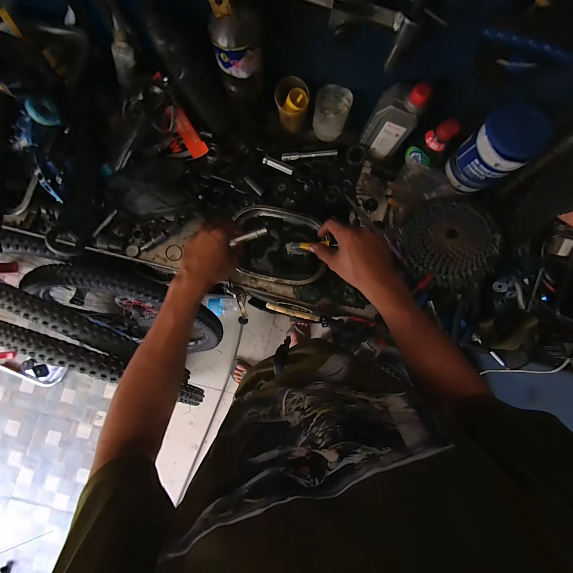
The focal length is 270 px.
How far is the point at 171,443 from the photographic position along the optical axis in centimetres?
128.5

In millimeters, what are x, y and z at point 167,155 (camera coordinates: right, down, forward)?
(-257, -281, 576)

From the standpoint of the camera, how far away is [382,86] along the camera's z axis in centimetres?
52.5

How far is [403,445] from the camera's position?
223mm

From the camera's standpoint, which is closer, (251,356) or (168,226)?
(168,226)

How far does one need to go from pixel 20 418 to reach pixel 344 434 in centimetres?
182.5

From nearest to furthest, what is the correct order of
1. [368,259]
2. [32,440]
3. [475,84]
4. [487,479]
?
[487,479] → [368,259] → [475,84] → [32,440]

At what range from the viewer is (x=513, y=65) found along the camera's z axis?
0.380m

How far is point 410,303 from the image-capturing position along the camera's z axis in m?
0.380

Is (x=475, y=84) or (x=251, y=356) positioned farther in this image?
(x=251, y=356)

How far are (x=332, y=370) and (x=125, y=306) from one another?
0.978 metres

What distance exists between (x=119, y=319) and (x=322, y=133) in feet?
3.255

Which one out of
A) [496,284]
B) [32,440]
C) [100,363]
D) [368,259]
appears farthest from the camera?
[32,440]

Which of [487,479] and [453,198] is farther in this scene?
[453,198]

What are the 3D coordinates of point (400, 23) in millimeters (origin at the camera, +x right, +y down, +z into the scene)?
(163, -376, 382)

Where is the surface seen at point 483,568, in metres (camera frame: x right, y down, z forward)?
(0.109, 0.156, 0.148)

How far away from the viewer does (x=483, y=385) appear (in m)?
0.369

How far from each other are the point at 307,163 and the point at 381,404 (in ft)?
1.656

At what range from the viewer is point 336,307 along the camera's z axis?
58.5cm

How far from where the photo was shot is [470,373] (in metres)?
0.369

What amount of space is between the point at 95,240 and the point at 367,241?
535mm

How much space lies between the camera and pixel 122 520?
0.234m

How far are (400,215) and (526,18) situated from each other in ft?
1.046
